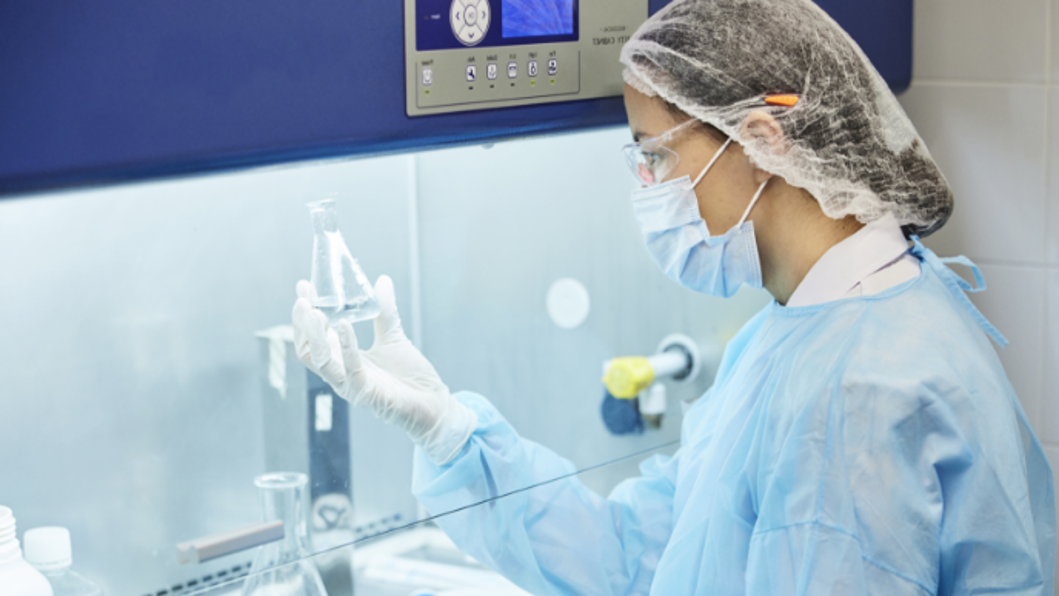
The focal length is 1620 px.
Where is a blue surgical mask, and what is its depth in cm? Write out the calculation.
Position in the image: (694, 237)
Opposite edges: (641, 188), (759, 287)
Size in the image = sqrt((759 - 641)**2 + (287 - 188)**2) = 154 px
True size ~ 12.8 cm
Depth = focal length * true size / size in the image = 1620 * 12.8 / 154 = 134.6 cm
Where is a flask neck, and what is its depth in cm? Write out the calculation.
Position in the image: (287, 512)
Opposite edges: (279, 473), (297, 558)
Size in the image = sqrt((297 - 279)**2 + (558 - 473)**2) = 87 px
True size ~ 7.6 cm
Depth = focal length * true size / size in the image = 1620 * 7.6 / 87 = 141.5 cm
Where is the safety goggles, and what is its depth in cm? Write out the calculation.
Position in the image: (668, 159)
Opposite edges: (630, 168), (799, 96)
Size in the image = sqrt((799 - 630)**2 + (168 - 96)**2) = 184 px
True size ~ 15.2 cm
Depth = focal length * true size / size in the image = 1620 * 15.2 / 184 = 133.8 cm
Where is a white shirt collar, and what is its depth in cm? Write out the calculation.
Position in the image: (851, 262)
Opposite edges: (787, 305), (899, 230)
Size in the image = sqrt((899 - 787)**2 + (305 - 230)**2) = 135 px
True size ~ 10.9 cm
Depth = focal length * true size / size in the image = 1620 * 10.9 / 135 = 130.8 cm
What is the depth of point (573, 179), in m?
1.633
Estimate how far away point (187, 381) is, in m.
1.406
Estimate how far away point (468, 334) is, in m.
1.584
